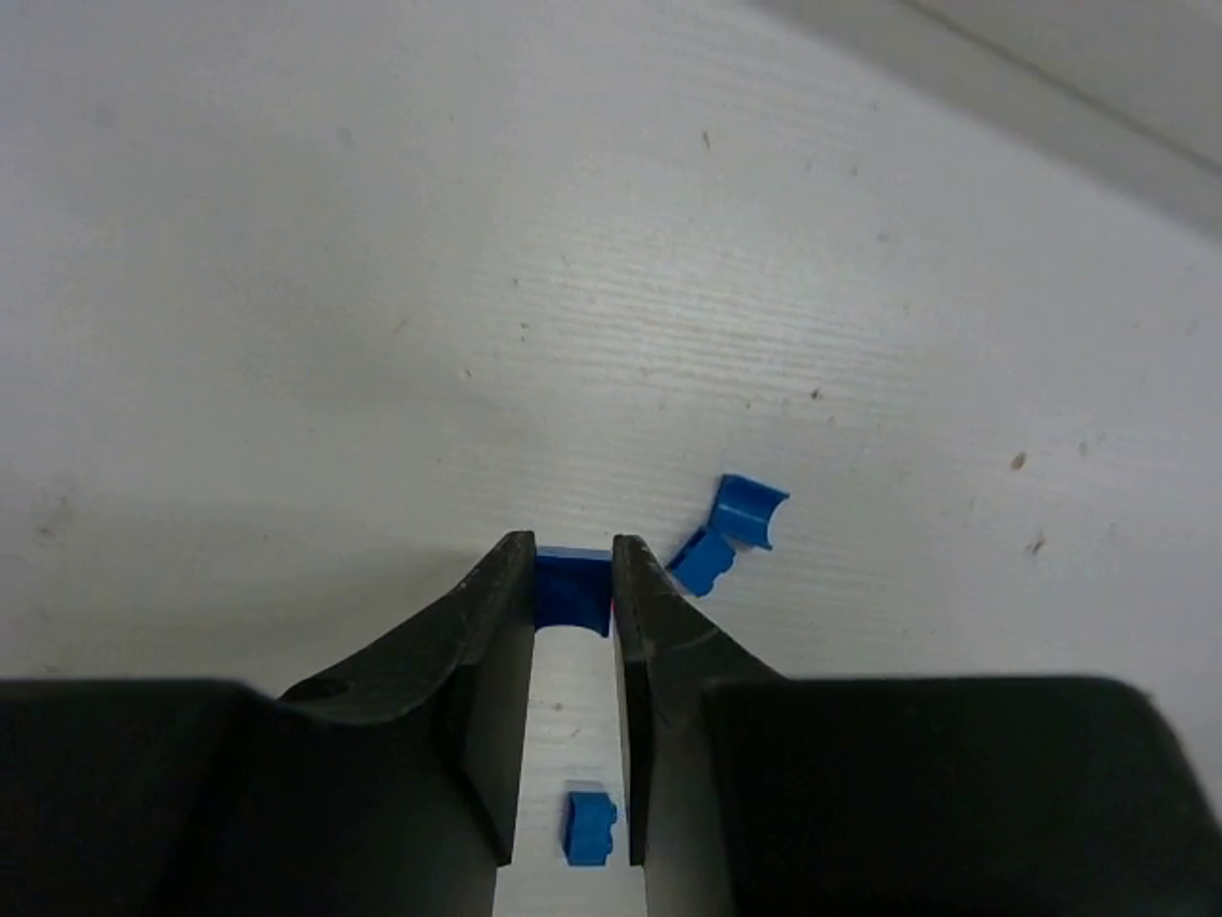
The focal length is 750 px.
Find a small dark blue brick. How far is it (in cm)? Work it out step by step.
Location: (571, 585)
Opposite edges: (570, 625), (575, 551)
Span in the image = sqrt((575 - 570)^2 + (625 - 551)^2) = 74 px
Physical span ≈ 1.5 cm
Depth = focal length * physical span / span in the image = 750 * 1.5 / 74 = 15.2 cm
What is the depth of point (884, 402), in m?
0.210
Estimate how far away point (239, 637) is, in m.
0.170
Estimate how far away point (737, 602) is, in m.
0.201
